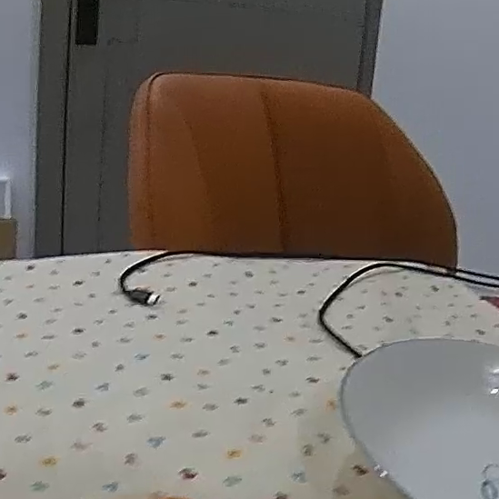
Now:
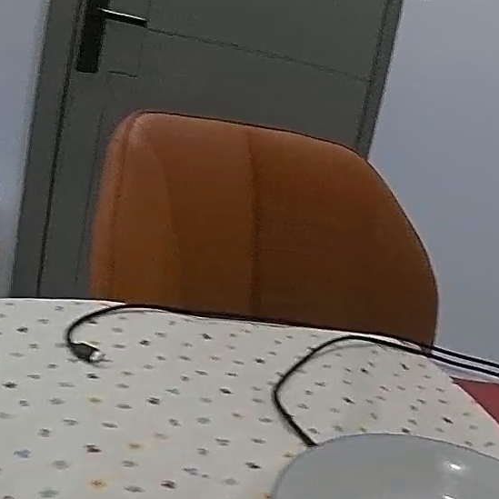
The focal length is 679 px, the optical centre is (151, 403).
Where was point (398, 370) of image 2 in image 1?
[429, 291]
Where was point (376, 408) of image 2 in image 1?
[414, 325]
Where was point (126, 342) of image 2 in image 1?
[177, 284]
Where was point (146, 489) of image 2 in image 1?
[221, 406]
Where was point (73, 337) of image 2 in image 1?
[127, 285]
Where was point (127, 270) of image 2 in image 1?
[166, 222]
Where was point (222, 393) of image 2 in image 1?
[273, 321]
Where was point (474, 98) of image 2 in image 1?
[468, 34]
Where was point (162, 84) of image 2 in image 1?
[161, 48]
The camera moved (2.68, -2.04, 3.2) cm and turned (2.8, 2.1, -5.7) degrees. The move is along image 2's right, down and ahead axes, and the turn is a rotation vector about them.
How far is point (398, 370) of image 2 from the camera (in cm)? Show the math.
Same point in image 1: (429, 291)
Lens distortion: too large to triangulate
Estimated depth ≈ 54.8 cm
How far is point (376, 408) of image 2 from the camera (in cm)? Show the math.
Same point in image 1: (414, 325)
Lens distortion: too large to triangulate
Estimated depth ≈ 47.5 cm
